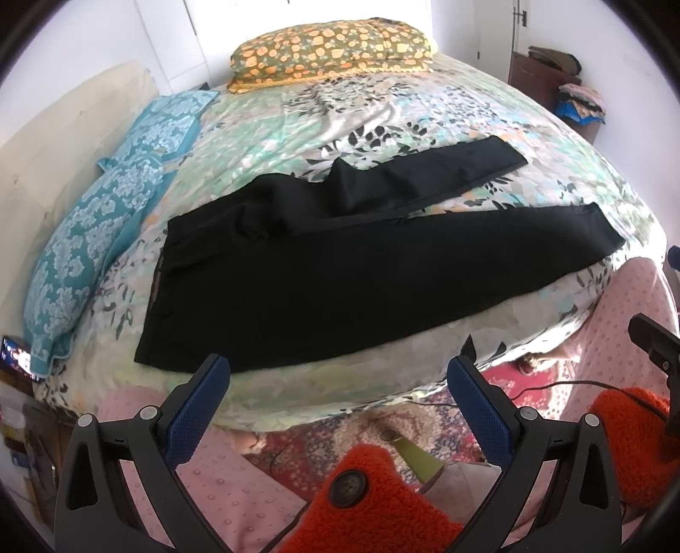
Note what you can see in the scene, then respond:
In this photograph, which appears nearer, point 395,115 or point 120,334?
point 120,334

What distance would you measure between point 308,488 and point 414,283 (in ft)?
2.097

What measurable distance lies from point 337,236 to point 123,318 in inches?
18.13

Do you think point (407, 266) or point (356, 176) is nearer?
point (407, 266)

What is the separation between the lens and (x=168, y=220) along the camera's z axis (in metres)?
0.547

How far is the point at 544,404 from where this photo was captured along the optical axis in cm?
55.3

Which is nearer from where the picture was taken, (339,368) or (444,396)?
(339,368)

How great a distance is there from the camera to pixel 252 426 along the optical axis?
37.5 cm

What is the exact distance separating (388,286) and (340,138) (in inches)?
17.93

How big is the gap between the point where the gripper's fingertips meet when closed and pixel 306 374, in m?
0.196

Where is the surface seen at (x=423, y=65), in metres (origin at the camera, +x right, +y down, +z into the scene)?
(0.392, -0.985, 0.848)

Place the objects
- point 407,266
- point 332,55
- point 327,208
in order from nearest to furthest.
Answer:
point 407,266 < point 327,208 < point 332,55

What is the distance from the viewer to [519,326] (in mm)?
294

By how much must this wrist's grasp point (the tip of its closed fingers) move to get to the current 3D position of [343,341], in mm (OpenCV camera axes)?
(8, 38, 184)

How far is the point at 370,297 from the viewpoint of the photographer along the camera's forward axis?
33.7 centimetres

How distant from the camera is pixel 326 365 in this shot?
0.307m

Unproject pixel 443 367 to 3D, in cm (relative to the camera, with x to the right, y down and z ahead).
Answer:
(13.0, 10.5, 29.4)

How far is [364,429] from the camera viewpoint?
0.639 metres

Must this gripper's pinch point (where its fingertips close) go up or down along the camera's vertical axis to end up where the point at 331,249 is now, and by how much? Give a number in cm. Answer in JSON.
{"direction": "up", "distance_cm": 8.3}

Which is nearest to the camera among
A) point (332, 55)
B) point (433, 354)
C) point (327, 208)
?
point (433, 354)

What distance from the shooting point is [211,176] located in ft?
1.997

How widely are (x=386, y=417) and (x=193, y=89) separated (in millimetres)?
2394

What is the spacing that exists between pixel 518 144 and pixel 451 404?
2.439ft

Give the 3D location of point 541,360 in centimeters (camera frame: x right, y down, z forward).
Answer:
(56.6, 21.5, 54.2)

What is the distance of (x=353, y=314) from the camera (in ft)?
1.081

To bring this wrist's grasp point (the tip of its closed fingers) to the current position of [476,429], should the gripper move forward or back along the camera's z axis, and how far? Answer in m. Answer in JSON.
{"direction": "back", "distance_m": 0.054}

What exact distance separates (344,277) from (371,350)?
10.6cm
